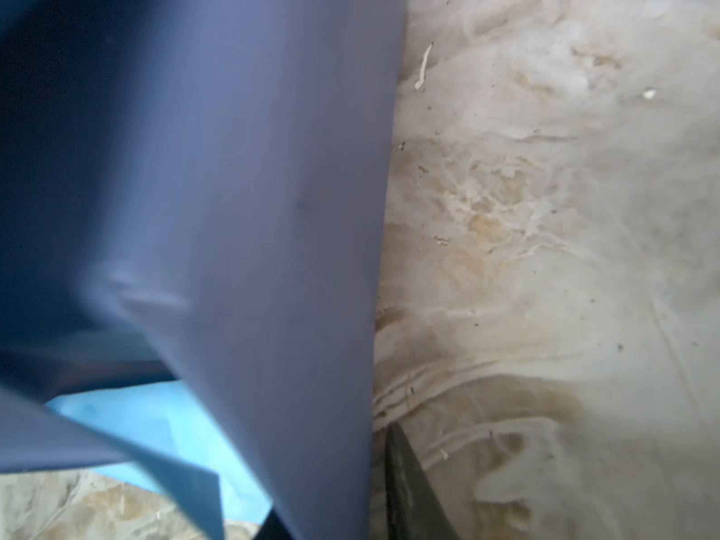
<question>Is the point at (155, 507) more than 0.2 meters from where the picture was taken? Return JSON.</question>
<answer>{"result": false}</answer>
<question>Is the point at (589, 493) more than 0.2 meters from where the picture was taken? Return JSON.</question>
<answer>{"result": false}</answer>
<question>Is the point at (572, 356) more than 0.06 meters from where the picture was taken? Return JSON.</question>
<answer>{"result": true}</answer>
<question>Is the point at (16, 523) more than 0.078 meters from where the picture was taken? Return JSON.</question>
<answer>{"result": true}</answer>
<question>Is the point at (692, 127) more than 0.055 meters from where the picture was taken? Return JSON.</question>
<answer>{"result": true}</answer>
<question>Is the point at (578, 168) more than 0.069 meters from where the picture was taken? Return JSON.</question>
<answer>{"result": true}</answer>
